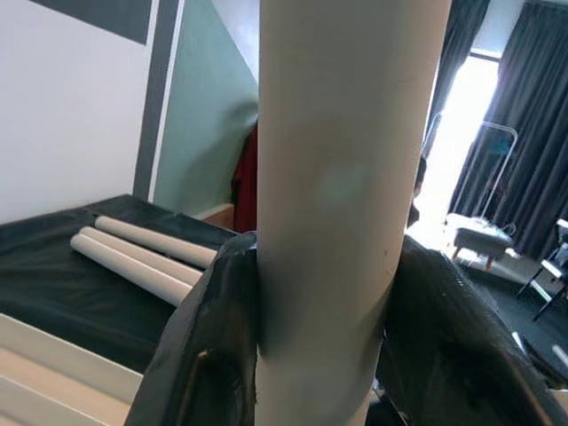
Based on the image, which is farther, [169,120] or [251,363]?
[169,120]

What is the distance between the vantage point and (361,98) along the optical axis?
0.198 feet

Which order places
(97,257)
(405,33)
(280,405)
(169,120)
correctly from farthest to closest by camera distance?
(169,120) > (97,257) > (280,405) > (405,33)

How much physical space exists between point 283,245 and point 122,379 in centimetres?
40.0

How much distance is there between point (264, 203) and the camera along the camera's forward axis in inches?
2.86

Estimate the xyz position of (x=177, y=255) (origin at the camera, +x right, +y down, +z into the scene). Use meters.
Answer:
(-0.212, 0.071, 0.663)

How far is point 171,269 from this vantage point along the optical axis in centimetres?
57.5

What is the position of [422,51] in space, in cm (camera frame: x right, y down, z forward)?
(2.2, -2.8, 6.0)

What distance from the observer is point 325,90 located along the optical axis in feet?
0.200

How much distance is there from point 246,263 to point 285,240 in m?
0.013

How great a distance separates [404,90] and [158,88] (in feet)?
3.128

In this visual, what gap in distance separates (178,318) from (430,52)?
2.57 inches

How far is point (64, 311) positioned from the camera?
1.567ft

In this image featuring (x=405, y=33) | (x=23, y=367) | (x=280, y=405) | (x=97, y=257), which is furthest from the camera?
(x=97, y=257)

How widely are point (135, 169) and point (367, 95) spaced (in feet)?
3.108

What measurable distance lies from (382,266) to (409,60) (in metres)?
0.038

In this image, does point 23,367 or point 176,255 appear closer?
point 23,367

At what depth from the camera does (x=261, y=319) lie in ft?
0.268

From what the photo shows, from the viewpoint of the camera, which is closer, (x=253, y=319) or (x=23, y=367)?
(x=253, y=319)

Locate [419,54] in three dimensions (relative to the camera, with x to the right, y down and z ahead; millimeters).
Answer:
(22, -28, 60)

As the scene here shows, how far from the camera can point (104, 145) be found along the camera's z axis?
78.7cm

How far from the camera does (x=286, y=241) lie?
70mm

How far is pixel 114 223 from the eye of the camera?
72.0cm
